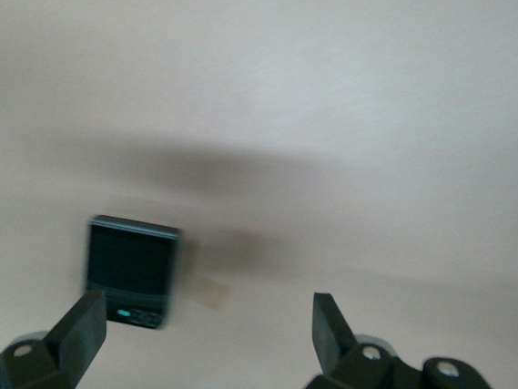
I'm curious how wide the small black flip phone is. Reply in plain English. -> For the small black flip phone, the width is 6.9 cm.
